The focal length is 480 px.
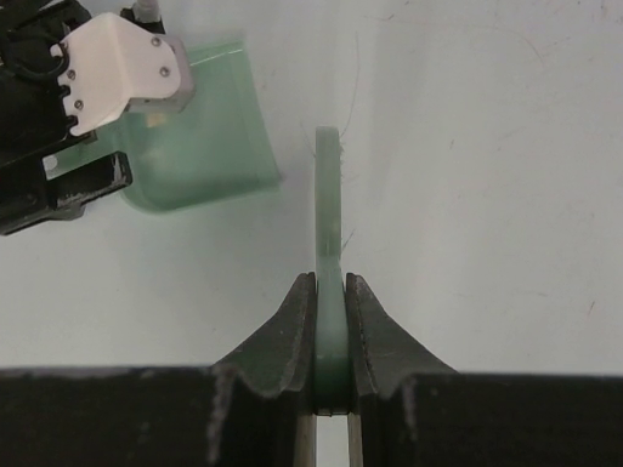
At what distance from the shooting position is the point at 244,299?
0.399 m

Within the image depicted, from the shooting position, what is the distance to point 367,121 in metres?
0.403

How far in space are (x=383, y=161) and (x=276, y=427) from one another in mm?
363

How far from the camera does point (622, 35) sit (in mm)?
391

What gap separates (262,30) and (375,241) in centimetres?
21.2

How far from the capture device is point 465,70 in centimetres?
40.1

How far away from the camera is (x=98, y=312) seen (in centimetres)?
40.8

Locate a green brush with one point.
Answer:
(328,210)

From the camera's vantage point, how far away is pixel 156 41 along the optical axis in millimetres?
281

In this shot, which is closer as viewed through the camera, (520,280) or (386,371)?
(386,371)

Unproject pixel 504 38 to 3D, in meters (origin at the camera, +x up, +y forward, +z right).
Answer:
(0.170, 0.401, 0.167)

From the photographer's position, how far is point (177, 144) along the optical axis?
0.417 meters

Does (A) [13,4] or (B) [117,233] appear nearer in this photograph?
(A) [13,4]

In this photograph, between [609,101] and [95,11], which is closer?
[609,101]

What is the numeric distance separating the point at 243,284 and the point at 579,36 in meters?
0.359

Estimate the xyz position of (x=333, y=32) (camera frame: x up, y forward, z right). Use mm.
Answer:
(179, 416, 19)

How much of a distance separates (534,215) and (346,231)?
6.15 inches

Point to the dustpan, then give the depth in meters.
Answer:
[204,143], 0.415 meters

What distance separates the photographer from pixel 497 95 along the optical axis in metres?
0.396
